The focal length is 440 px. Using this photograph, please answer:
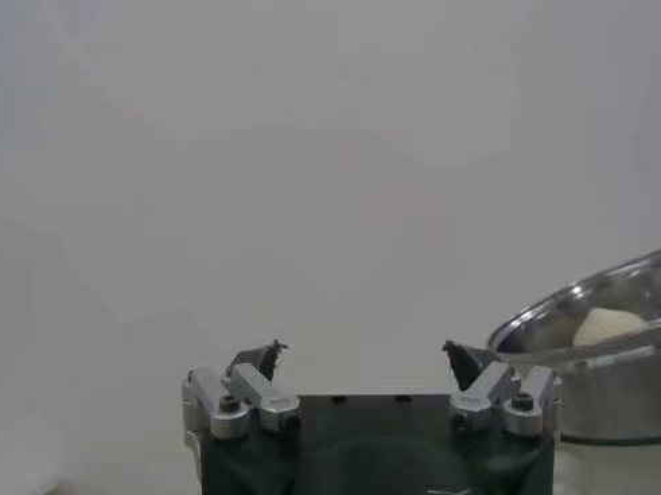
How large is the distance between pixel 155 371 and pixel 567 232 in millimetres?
659

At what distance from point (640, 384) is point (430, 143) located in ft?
1.458

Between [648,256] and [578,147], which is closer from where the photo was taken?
[648,256]

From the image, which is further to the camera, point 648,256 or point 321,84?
point 321,84

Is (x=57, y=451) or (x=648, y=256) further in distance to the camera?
(x=57, y=451)

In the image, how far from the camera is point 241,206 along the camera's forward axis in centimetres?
68.3

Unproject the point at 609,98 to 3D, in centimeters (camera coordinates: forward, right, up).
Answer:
(61.8, 39.8, 21.2)

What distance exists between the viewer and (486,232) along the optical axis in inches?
25.58

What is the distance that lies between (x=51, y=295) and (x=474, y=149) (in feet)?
2.239

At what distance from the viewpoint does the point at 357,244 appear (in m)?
0.670

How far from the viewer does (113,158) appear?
2.267 feet

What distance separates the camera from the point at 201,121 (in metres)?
0.674

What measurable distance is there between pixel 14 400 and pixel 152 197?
1.282 ft

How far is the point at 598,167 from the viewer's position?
0.627m

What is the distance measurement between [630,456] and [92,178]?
0.742 m

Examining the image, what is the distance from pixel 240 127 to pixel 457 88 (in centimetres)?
32.4

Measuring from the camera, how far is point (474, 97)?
63.6cm

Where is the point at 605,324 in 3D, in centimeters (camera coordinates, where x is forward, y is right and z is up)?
(44.7, 28.3, -8.0)

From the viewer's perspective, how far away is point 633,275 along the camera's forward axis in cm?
49.3

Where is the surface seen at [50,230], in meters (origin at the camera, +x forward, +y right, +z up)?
(0.694, -0.436, 0.026)

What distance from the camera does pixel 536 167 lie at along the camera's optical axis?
2.086ft
